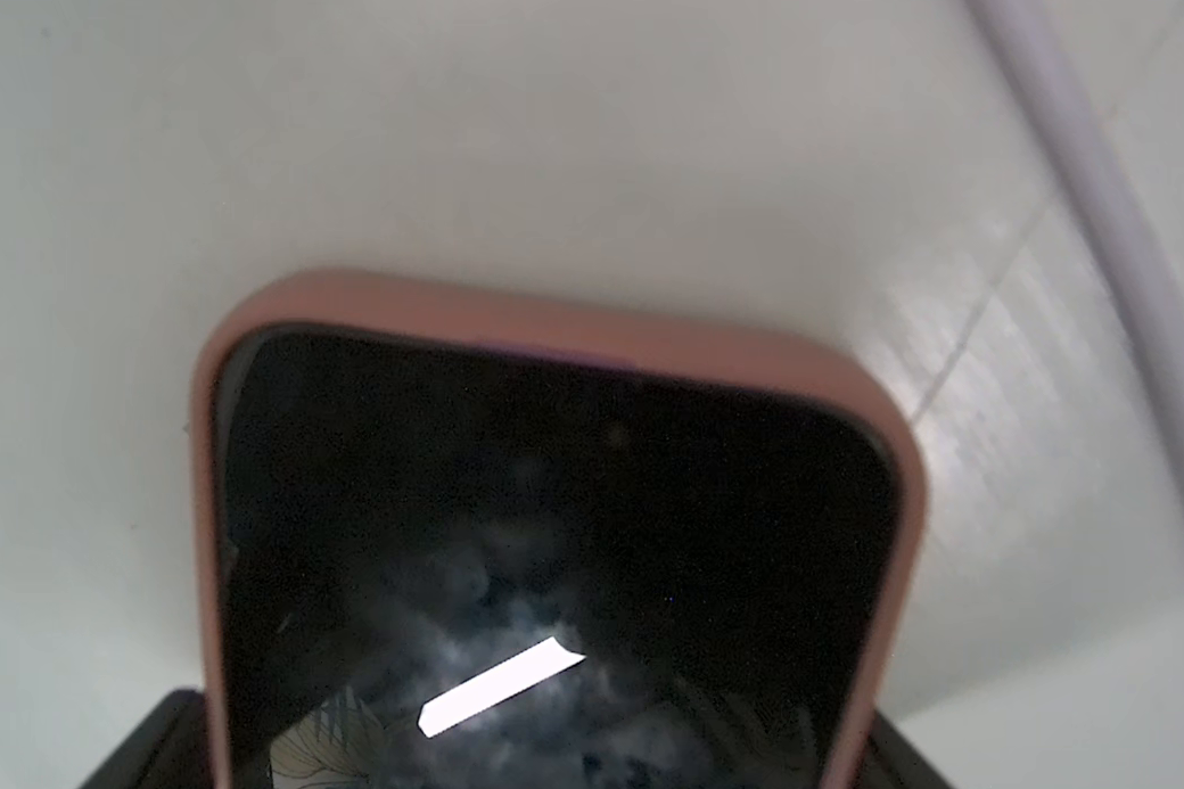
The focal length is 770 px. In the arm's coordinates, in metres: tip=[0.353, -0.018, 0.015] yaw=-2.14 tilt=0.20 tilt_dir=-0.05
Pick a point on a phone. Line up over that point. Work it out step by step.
Phone: pixel (560, 532)
Where the gripper would land: (514, 730)
Error right in the picture ≈ 0.006 m
Error up in the picture ≈ 0.032 m
Picture right, in the arm's axes = (cos(yaw), sin(yaw)) = (cos(-2.14), sin(-2.14)) = (-0.539, -0.842)
Picture up, in the arm's axes = (-sin(yaw), cos(yaw)) = (0.842, -0.539)
Move = error right · picture right + error up · picture up = 0.006 · (-0.539, -0.842) + 0.032 · (0.842, -0.539) = (0.024, -0.022) m
New position = tip + move = (0.353, -0.018) + (0.024, -0.022) = (0.377, -0.040) m
Length of the move = √(0.024² + (-0.022)²) = 0.033 m
Lined up before the move (within 0.02 m)? 0.033 ≥ 0.02, so no
